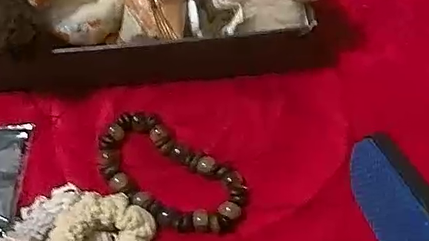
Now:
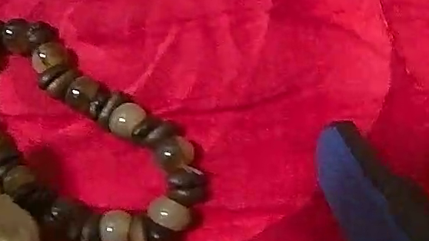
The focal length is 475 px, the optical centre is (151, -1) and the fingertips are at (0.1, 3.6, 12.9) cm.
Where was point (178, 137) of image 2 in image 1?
[234, 172]
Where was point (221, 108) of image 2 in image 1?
[256, 158]
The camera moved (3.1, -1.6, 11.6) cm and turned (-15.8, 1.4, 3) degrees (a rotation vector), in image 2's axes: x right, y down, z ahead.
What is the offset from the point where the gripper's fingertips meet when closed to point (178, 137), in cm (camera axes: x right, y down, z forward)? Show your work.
In image 1: (234, 172)
Lens distortion: too large to triangulate
Depth by eye ≈ 12.0 cm
Right of the camera = (x − centre x) × depth ÷ focal length = (178 − 151) × 12.0 ÷ 475 = 0.7 cm
Down from the camera = (y − centre y) × depth ÷ focal length = (137 − (-1)) × 12.0 ÷ 475 = 3.5 cm
Offset = (right, down, depth) − fingertips = (0.7, 3.5, 12.0) − (0.1, 3.6, 12.9) = (0.6, -0.1, -0.9) cm
Between the fingers? yes
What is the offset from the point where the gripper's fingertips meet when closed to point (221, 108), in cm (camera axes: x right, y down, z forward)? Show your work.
In image 1: (256, 158)
Lens distortion: too large to triangulate
Depth by eye ≈ 12.4 cm
Right of the camera = (x − centre x) × depth ÷ focal length = (221 − 151) × 12.4 ÷ 475 = 1.8 cm
Down from the camera = (y − centre y) × depth ÷ focal length = (108 − (-1)) × 12.4 ÷ 475 = 2.8 cm
Offset = (right, down, depth) − fingertips = (1.8, 2.8, 12.4) − (0.1, 3.6, 12.9) = (1.7, -0.8, -0.5) cm
Between the fingers? yes
